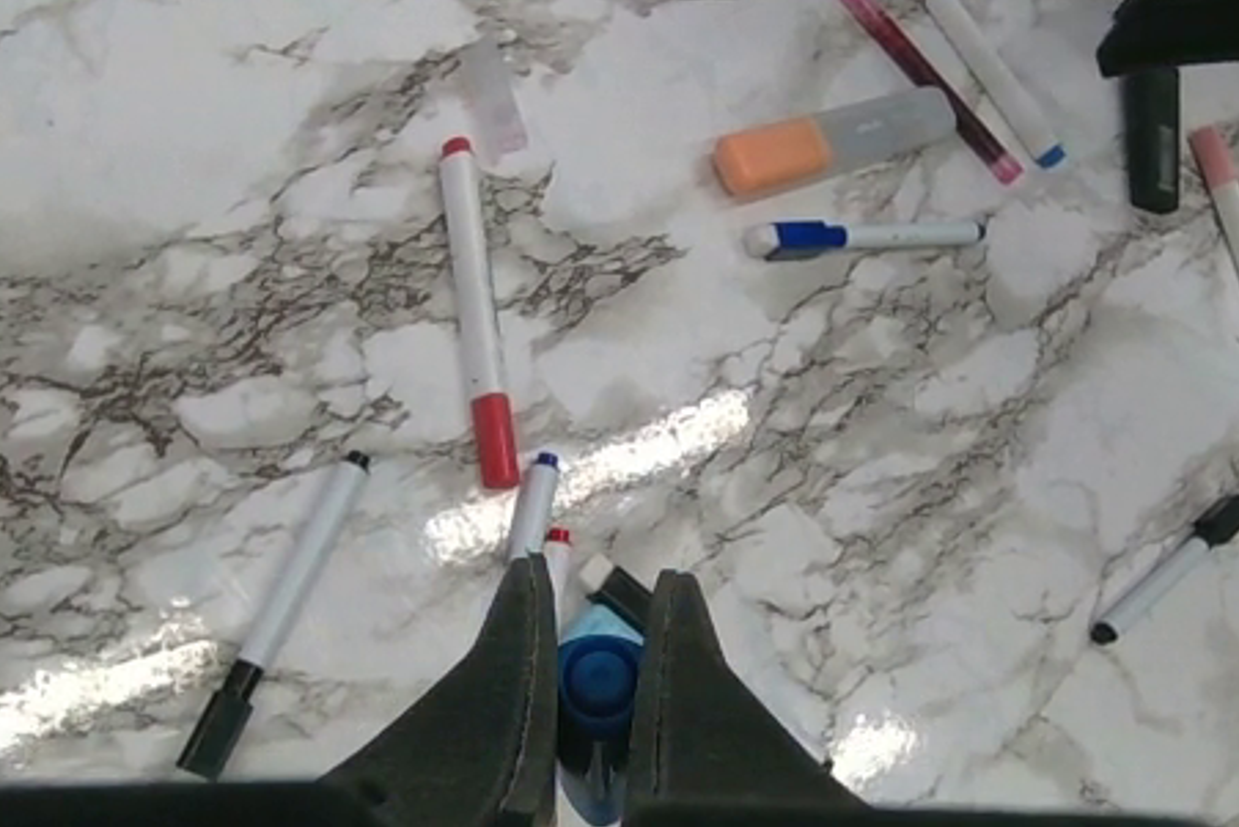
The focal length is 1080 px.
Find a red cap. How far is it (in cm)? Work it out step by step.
Position in the image: (495, 429)
Edge pixels: (489, 394), (500, 487)
Span in pixels = √((500 − 489)² + (487 − 394)²) = 94 px
Real span ≈ 3.1 cm
Distance from the camera = focal length × real span ÷ span in pixels = 1080 × 3.1 ÷ 94 = 35.6 cm
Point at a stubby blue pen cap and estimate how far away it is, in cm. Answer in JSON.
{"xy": [597, 663], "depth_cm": 10.8}
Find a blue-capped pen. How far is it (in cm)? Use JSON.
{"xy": [811, 237], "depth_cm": 41.3}
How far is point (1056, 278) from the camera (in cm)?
47.2
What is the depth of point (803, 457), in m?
0.404
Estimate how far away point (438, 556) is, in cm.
34.5
